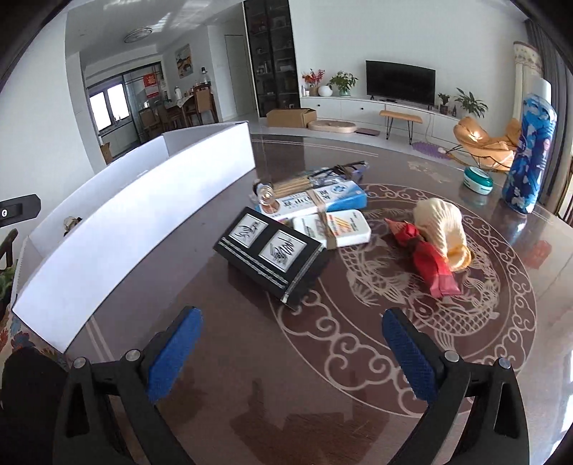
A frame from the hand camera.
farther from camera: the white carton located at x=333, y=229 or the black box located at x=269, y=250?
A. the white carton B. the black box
A. the white carton
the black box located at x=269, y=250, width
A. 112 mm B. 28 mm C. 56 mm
C. 56 mm
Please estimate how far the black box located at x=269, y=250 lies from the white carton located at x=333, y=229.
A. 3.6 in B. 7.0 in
A. 3.6 in
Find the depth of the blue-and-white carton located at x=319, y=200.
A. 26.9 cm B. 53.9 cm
A. 26.9 cm
